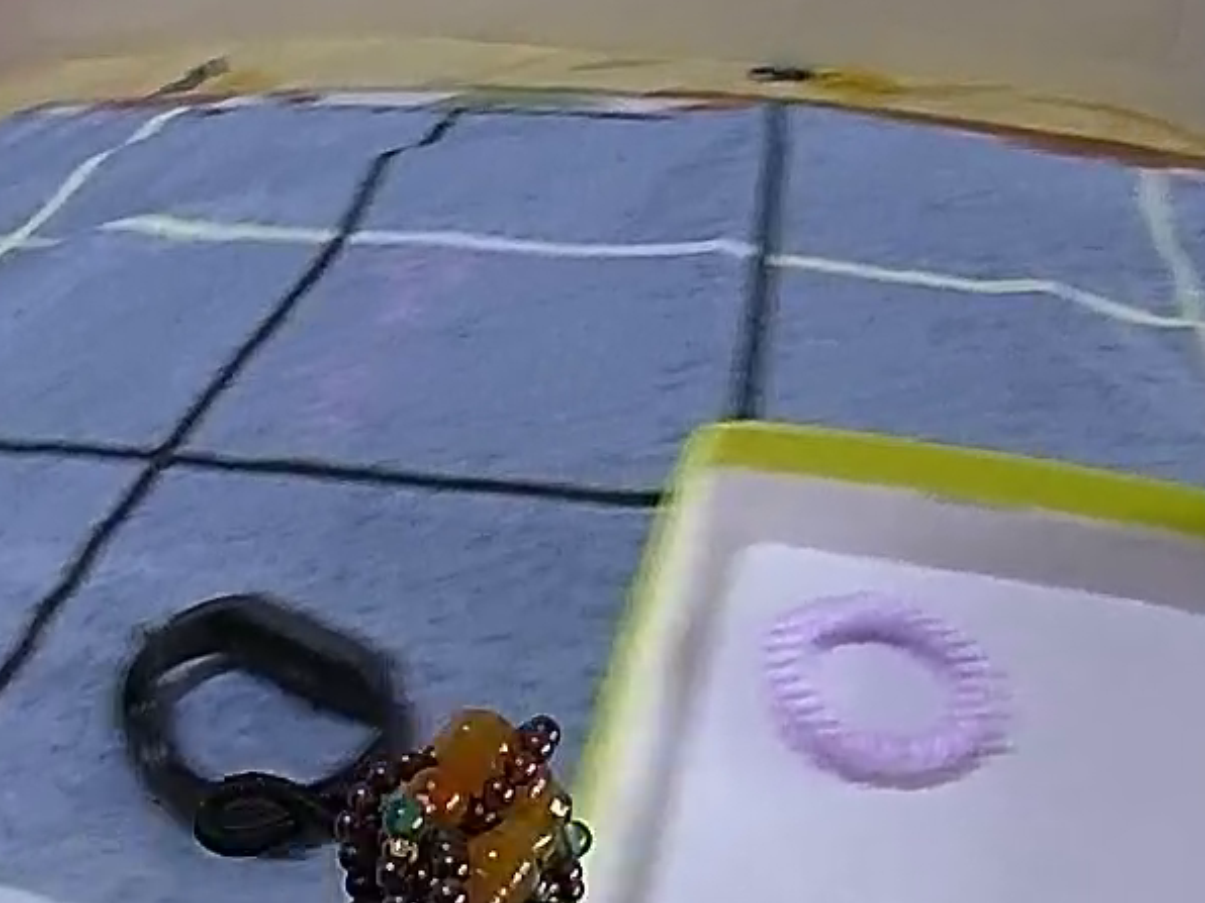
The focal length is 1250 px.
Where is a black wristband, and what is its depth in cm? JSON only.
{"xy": [253, 811], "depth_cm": 24.3}
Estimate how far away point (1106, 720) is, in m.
0.248
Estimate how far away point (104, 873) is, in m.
0.243
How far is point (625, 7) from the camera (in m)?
1.318
